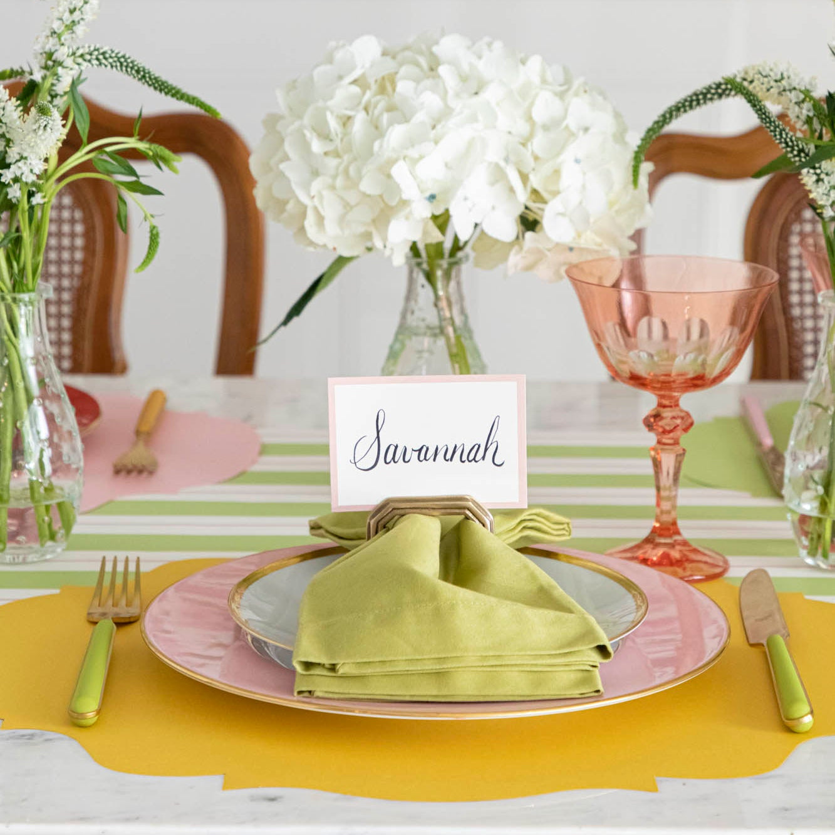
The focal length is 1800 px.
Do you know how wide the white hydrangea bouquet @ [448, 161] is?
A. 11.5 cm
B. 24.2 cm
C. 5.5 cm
B

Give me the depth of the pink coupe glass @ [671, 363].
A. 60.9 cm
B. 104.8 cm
B

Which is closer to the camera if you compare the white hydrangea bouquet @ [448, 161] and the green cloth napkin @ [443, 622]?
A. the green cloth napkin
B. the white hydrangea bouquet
A

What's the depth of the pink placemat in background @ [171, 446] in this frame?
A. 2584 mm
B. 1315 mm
B

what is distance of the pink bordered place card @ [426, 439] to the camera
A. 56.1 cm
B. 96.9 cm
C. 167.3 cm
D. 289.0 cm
B

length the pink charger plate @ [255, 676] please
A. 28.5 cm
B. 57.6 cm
A

